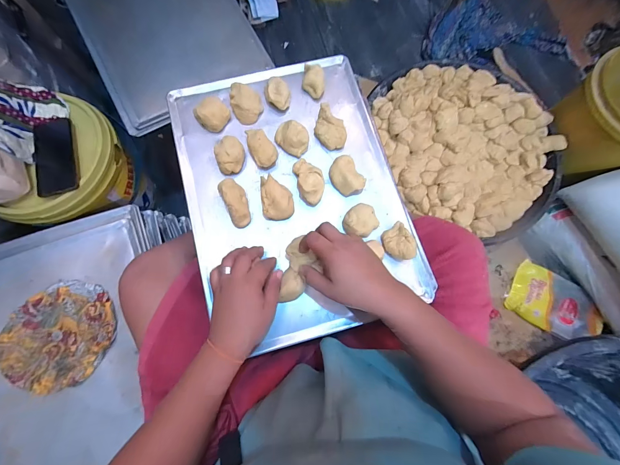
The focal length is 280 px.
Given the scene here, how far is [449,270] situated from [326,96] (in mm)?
375

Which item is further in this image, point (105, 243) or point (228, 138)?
point (105, 243)

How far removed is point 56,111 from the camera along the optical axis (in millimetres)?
565

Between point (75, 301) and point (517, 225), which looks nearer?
point (75, 301)

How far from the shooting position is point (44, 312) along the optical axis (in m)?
0.50

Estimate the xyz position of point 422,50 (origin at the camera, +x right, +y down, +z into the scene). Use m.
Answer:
(0.411, -0.667, 1.035)

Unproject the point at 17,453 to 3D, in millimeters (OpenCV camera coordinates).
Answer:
(-493, 371, 461)

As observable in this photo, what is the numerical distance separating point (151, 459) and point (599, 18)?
6.039ft

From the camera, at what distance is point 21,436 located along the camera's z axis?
463 millimetres

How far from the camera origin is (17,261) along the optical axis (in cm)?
52.6

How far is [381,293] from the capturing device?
32.9 centimetres

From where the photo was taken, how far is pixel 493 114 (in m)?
0.79

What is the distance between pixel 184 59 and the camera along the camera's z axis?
24.59 inches

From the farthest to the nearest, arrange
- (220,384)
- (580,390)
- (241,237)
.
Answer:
(580,390)
(241,237)
(220,384)

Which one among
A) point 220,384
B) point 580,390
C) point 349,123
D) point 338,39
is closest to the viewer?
point 220,384

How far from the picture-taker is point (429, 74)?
839 millimetres

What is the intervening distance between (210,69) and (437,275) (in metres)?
0.65

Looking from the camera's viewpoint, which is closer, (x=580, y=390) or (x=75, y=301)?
(x=75, y=301)

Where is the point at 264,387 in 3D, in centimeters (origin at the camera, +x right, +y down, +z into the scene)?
(-6.7, 22.5, 40.8)

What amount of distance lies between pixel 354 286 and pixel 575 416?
0.86 meters

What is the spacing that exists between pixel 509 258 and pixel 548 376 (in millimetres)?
322

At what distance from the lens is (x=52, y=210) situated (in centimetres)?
53.4

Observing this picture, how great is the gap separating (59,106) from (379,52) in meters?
1.00
